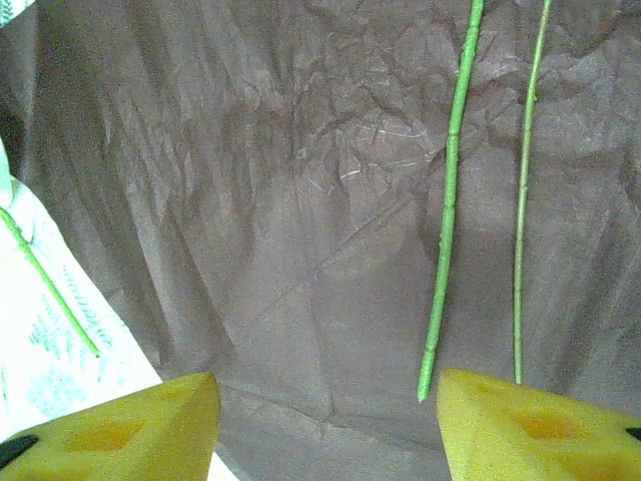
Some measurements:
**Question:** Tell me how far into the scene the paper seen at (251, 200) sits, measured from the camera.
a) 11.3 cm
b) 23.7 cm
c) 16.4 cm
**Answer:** b

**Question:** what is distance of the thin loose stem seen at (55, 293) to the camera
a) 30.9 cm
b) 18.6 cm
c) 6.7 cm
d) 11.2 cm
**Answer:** a

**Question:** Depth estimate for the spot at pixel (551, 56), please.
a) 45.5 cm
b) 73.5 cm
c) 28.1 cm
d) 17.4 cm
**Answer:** d

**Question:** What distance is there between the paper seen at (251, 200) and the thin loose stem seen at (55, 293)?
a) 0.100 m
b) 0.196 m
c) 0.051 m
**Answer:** b

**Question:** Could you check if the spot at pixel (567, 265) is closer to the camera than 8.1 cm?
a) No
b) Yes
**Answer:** a

